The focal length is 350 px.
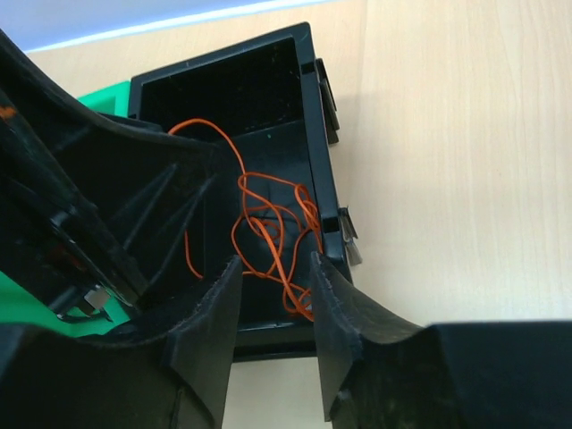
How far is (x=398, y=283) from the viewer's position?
21.2 centimetres

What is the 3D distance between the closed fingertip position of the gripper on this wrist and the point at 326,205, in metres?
0.034

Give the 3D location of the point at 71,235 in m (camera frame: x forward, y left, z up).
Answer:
(0.103, 0.064, -0.005)

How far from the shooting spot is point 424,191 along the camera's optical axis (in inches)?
8.86

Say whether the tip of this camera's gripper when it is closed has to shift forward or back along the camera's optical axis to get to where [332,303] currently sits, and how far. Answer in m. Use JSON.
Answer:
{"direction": "back", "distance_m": 0.057}

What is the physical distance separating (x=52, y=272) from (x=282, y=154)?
17.8 centimetres

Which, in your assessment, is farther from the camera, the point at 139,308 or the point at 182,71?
the point at 182,71

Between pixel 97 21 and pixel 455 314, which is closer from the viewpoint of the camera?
pixel 455 314

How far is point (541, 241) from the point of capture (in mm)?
196

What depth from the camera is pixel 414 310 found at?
205 millimetres

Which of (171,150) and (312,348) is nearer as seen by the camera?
(171,150)

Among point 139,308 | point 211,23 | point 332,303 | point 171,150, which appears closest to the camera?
point 332,303

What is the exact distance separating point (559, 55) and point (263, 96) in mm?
194

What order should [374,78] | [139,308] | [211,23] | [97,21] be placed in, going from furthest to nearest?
[97,21]
[211,23]
[374,78]
[139,308]

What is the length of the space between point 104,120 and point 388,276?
0.172 meters

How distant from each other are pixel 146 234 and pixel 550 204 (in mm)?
217

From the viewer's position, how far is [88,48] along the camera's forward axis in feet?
1.267

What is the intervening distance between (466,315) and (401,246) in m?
0.052

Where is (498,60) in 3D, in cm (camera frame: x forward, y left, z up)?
(23.8, -14.3, 10.7)

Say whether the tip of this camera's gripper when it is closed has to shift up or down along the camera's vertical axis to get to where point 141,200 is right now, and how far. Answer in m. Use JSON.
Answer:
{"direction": "up", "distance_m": 0.026}

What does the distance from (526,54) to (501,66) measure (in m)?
0.017

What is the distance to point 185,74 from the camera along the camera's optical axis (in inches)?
8.50

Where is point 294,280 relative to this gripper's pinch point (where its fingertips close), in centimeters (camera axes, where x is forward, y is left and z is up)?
(8.1, -1.0, -2.2)

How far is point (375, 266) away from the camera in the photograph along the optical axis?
219 mm

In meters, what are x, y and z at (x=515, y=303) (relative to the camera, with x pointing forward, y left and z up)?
(0.190, -0.124, -0.047)

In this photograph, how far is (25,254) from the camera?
104mm

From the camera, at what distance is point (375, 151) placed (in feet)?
0.801
